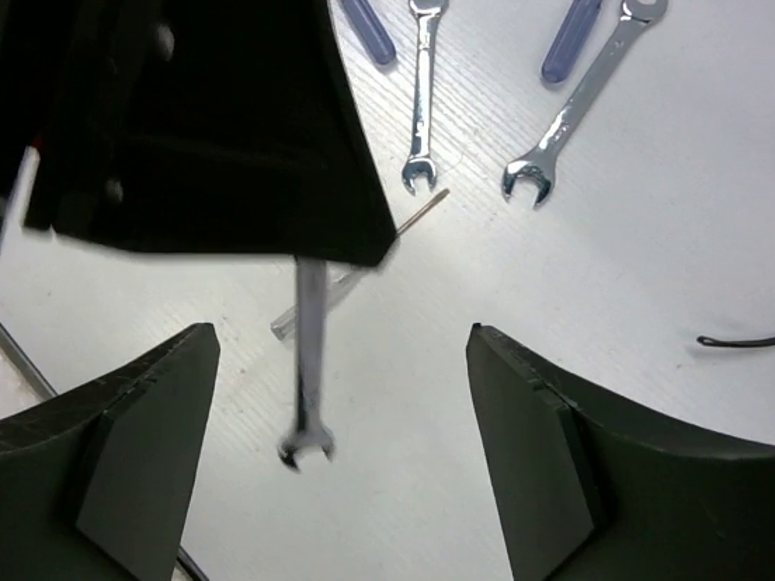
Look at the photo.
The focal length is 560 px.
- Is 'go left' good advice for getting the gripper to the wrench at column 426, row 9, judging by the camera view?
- no
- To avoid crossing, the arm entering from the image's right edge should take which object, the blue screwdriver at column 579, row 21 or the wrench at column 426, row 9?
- the blue screwdriver
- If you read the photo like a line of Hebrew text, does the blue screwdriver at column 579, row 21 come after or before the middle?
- before
